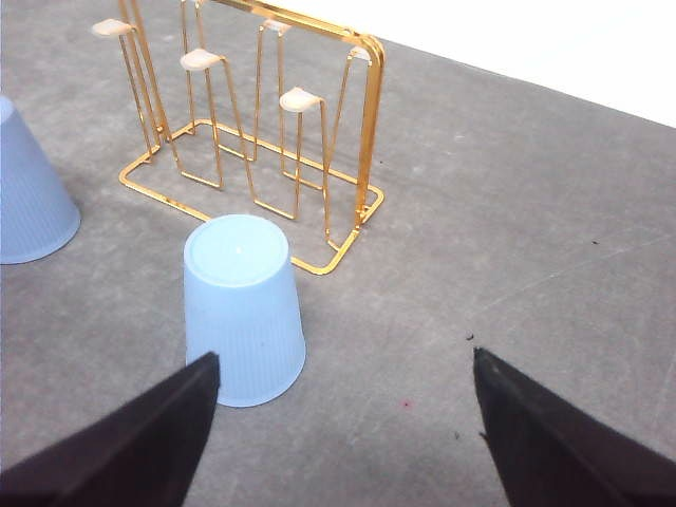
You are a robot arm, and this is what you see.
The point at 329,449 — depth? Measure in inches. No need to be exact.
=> 12
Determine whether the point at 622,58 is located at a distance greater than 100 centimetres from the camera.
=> no
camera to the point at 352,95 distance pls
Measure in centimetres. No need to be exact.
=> 60
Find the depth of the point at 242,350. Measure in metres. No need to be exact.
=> 0.28
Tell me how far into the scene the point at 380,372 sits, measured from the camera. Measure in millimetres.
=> 343
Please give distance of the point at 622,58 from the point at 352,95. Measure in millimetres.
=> 343
